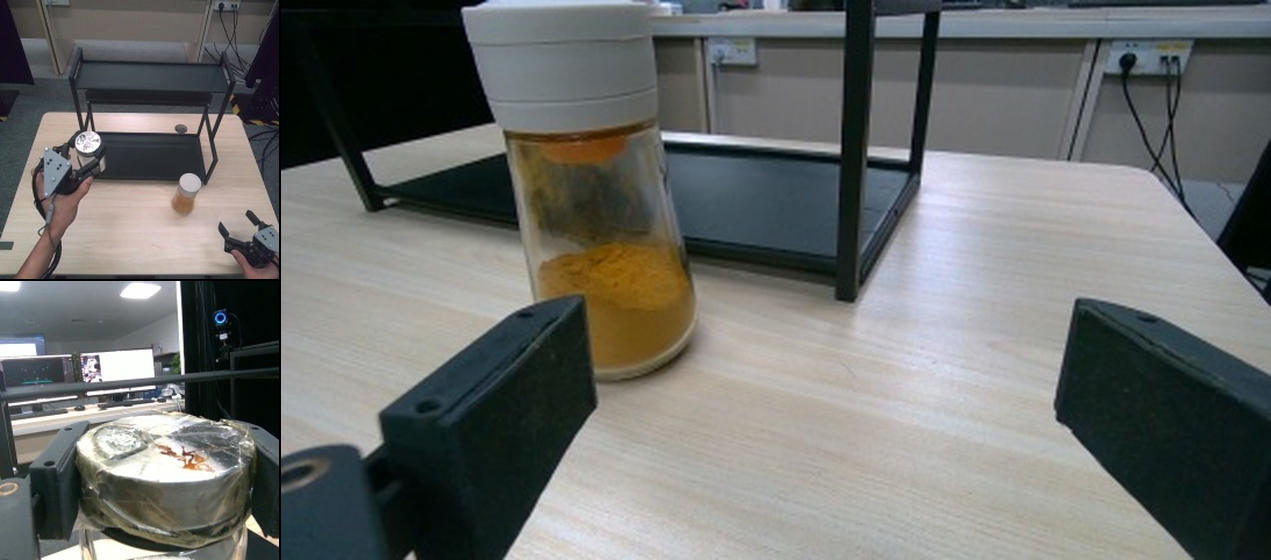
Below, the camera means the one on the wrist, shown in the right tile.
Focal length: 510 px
The distance from the spot at pixel (1099,479) to the spice jar at (594,194) is 17.7 cm.
The depth of the spice jar at (594,194) is 15.7 cm.
In this image, the depth of the spot at pixel (1073,281) is roughly 26.9 cm.
